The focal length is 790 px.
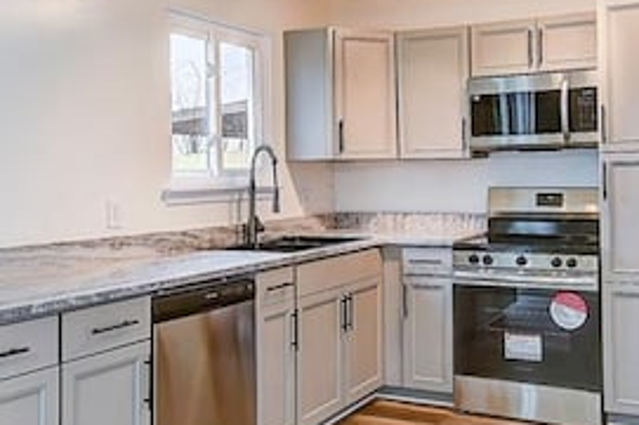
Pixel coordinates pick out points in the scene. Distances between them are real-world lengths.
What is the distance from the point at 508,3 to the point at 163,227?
2.43m

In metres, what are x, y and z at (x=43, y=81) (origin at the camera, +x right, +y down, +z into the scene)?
(-1.11, -0.54, 3.34)

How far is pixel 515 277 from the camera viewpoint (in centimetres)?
405

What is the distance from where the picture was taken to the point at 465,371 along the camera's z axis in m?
4.24

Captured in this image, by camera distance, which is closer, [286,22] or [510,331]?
[510,331]

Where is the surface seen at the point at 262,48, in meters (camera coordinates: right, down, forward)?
(-0.33, -0.98, 4.73)

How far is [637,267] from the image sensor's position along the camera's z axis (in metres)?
3.78

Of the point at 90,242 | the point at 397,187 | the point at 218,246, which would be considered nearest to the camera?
the point at 90,242

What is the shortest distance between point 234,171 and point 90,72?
3.85 feet

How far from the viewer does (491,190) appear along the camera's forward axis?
470 centimetres

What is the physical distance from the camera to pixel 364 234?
4.64 meters

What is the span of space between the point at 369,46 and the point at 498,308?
176 centimetres

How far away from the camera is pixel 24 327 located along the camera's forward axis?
247 centimetres

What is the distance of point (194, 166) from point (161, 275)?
1.32m

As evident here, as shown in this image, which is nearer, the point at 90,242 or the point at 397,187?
the point at 90,242

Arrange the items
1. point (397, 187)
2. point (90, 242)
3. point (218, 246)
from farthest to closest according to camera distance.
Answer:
1. point (397, 187)
2. point (218, 246)
3. point (90, 242)

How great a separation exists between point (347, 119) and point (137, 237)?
1556 millimetres

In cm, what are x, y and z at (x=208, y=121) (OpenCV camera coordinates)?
(-59, -50, 435)

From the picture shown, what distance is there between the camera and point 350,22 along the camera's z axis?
17.2 ft

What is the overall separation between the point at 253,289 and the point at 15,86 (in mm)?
1240

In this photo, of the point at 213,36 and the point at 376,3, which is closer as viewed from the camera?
the point at 213,36

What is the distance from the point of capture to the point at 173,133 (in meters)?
4.07

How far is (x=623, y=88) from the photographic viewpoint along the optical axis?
378 centimetres
